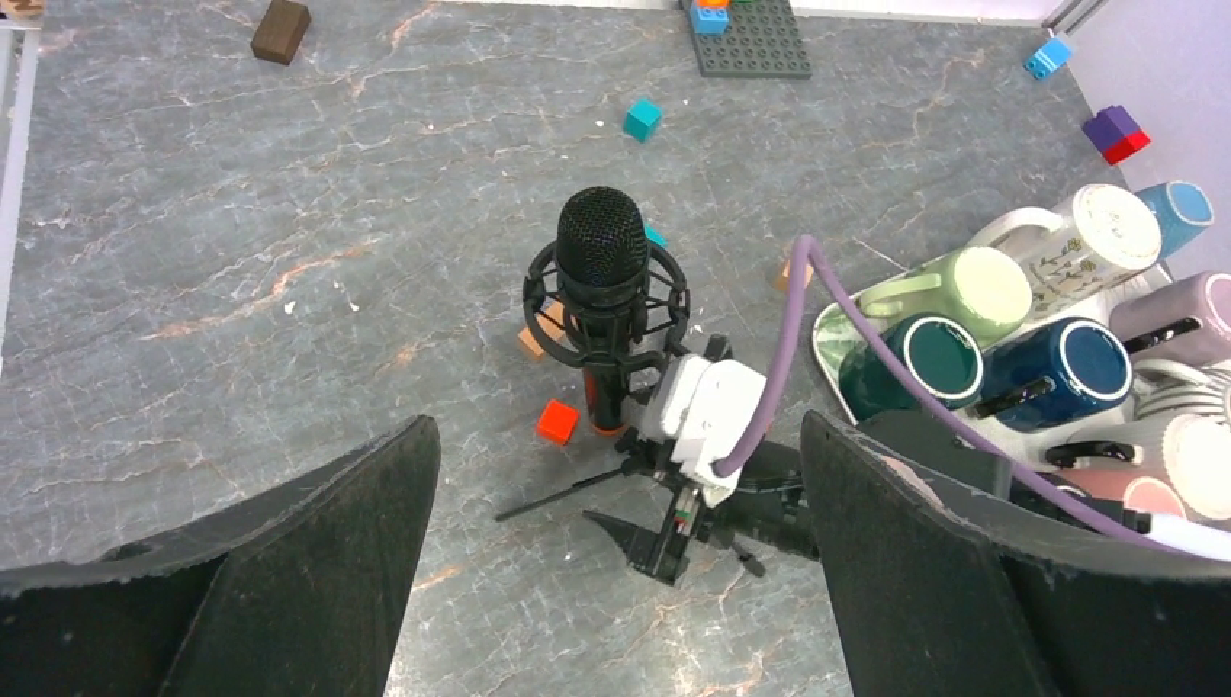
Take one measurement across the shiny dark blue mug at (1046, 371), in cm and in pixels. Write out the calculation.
True size ≈ 8.3 cm
Edges: (1032, 330), (1063, 422)
Size in the image = sqrt((1063 - 1032)^2 + (422 - 330)^2) = 97 px
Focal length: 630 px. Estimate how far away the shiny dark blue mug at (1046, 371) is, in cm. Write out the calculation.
Distance from the camera = focal length * true size / size in the image = 630 * 8.3 / 97 = 53.9 cm
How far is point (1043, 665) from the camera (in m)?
0.063
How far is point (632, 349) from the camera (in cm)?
35.1
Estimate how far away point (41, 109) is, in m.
0.498
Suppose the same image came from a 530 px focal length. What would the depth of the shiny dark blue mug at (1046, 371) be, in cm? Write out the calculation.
Distance from the camera = focal length * true size / size in the image = 530 * 8.3 / 97 = 45.4 cm
